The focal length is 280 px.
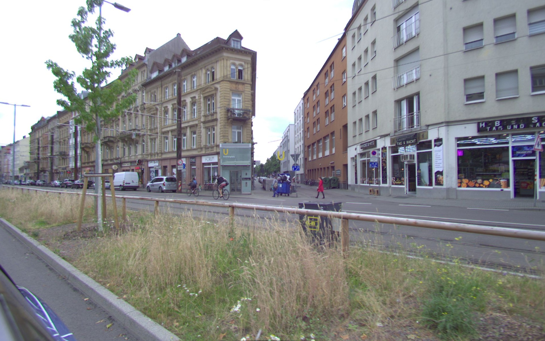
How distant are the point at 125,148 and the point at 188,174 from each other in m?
20.1

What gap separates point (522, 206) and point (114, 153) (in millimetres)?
55255

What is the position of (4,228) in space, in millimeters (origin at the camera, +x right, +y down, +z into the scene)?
(-8001, 1719, 8574)

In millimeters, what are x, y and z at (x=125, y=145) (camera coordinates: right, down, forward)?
(-24520, -4044, 48437)

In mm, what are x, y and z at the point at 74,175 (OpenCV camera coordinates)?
(-46084, 1421, 67424)

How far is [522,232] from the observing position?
7.33m

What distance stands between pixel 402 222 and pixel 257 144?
82.4 feet

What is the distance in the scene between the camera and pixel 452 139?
55.0 ft

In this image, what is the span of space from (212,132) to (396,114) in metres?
19.9

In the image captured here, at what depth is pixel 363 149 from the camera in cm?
2623

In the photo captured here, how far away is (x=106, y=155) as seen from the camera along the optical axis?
5482cm

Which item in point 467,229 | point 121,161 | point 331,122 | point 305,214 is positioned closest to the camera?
point 467,229

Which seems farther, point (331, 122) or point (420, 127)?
point (331, 122)

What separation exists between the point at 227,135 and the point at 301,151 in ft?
103

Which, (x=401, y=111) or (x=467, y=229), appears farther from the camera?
(x=401, y=111)

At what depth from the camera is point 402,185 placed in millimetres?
20405

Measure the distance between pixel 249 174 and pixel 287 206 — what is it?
35.6 ft

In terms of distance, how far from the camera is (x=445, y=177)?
16886mm

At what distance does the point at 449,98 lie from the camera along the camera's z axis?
16.9 m

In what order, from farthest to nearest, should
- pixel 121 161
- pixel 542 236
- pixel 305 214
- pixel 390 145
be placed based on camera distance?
1. pixel 121 161
2. pixel 390 145
3. pixel 305 214
4. pixel 542 236

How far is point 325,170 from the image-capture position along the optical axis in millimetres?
42351

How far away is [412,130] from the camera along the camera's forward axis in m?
19.3

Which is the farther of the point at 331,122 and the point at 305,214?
the point at 331,122
